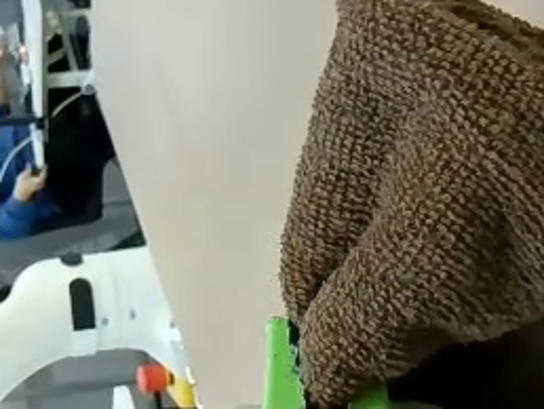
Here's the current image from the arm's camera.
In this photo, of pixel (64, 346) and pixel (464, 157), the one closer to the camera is pixel (464, 157).
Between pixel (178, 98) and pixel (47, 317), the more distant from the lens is pixel (47, 317).
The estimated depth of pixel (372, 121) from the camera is 11.3 cm.
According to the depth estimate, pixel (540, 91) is 9.6 cm from the camera.
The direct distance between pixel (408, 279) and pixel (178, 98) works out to 42.0 cm.
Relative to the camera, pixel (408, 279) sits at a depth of 10.5 cm.
